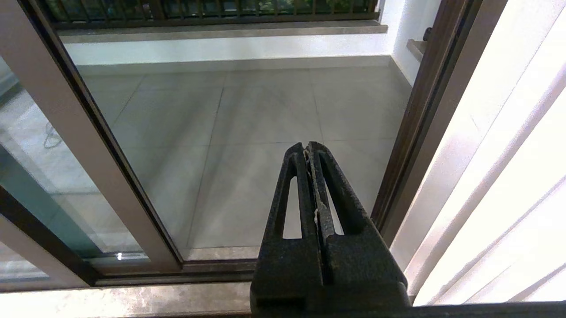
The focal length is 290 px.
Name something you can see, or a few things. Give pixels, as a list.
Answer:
- bottom track (206, 276)

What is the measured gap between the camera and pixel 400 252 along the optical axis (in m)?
1.13
